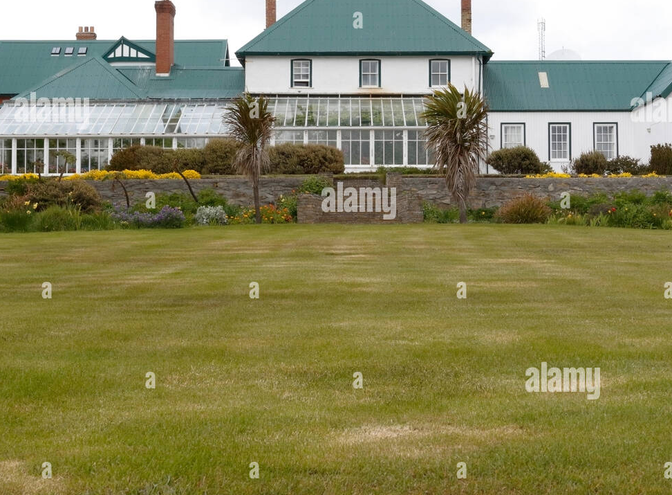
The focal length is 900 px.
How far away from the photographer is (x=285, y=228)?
74.9ft

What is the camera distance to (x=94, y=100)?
45.8 m

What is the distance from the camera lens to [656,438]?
551cm

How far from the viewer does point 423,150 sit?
40.4m

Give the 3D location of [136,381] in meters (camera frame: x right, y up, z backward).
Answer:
(-1.57, -1.05, -7.17)

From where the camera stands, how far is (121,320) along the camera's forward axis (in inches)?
387

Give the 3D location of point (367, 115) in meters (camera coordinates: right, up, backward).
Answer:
(1.44, 6.05, -41.07)

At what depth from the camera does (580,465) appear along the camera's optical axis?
5.10m

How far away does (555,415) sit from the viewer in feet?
19.9

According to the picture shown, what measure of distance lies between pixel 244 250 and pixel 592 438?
1220 centimetres

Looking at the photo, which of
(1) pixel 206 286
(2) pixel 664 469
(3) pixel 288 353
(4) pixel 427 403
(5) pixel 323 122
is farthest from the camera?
(5) pixel 323 122

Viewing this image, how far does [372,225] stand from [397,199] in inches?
114

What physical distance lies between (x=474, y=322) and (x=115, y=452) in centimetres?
489

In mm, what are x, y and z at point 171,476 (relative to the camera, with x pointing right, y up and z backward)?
(-909, -1262, -5010)

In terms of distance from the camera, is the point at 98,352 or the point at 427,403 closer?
the point at 427,403

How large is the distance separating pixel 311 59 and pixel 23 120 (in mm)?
14279

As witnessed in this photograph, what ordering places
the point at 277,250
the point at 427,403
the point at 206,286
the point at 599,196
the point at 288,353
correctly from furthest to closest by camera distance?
the point at 599,196 → the point at 277,250 → the point at 206,286 → the point at 288,353 → the point at 427,403

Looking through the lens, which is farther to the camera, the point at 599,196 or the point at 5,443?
the point at 599,196

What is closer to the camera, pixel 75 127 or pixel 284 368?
pixel 284 368

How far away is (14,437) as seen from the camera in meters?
5.83

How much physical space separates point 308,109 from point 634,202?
1900 cm

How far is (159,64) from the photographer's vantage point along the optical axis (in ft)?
163

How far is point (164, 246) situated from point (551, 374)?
12.4 m
